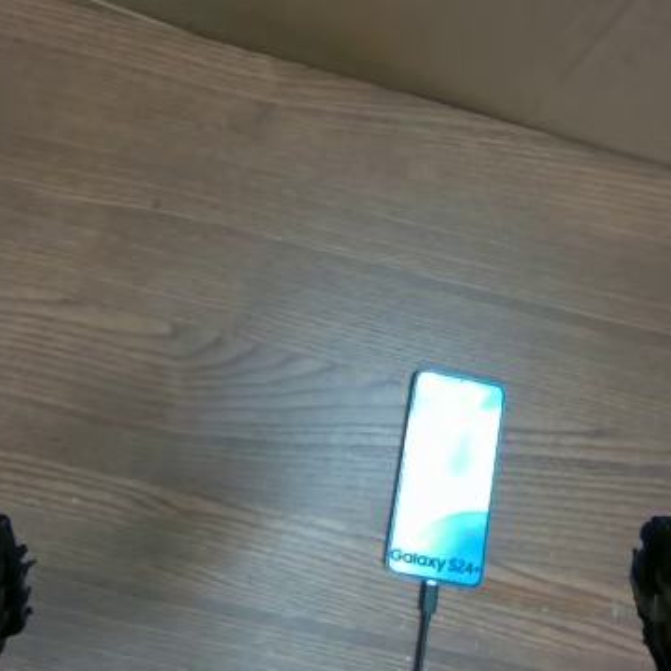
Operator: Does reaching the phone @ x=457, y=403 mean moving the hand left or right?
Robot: right
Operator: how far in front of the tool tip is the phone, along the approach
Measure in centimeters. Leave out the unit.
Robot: 34.3
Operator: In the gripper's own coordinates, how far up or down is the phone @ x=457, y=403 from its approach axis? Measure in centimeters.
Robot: down 18.9
